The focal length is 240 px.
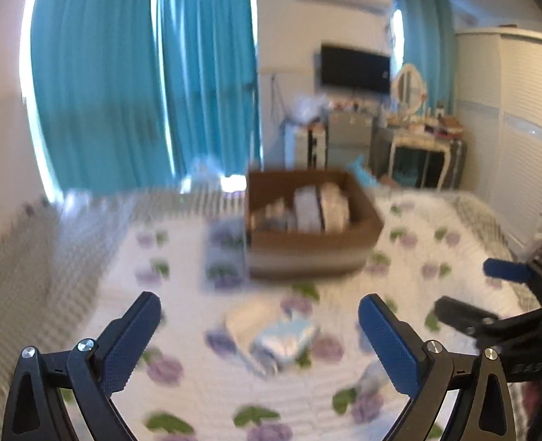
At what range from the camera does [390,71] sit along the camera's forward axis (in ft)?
5.75

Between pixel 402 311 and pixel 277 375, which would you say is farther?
pixel 402 311

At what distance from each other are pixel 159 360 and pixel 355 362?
0.25 m

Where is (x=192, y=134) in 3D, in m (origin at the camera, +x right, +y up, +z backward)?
(-0.740, 0.821, -2.086)

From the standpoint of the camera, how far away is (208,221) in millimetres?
510

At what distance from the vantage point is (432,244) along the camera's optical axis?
42.6 centimetres

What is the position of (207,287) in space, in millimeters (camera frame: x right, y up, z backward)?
(-102, -108, -363)

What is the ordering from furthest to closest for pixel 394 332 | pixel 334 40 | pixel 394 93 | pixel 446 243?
pixel 394 93, pixel 334 40, pixel 446 243, pixel 394 332

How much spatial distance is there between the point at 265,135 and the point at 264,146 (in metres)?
0.11

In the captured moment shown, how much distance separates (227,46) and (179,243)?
207.2cm

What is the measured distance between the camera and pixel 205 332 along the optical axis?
0.960ft

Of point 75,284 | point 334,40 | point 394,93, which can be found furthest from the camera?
point 394,93

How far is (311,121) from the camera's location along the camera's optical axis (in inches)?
68.85

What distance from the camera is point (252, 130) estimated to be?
84.31 inches

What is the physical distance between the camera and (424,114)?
1911mm

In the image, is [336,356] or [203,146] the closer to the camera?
[336,356]

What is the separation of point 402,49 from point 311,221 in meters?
2.42

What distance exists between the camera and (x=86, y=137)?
0.93 metres

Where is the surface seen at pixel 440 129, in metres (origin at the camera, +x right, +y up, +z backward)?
(1.644, 0.879, -1.750)

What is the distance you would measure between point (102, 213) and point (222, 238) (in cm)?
37.6

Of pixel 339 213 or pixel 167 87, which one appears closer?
pixel 339 213

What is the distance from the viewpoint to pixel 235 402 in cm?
20.9

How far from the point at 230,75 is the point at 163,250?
2004 mm
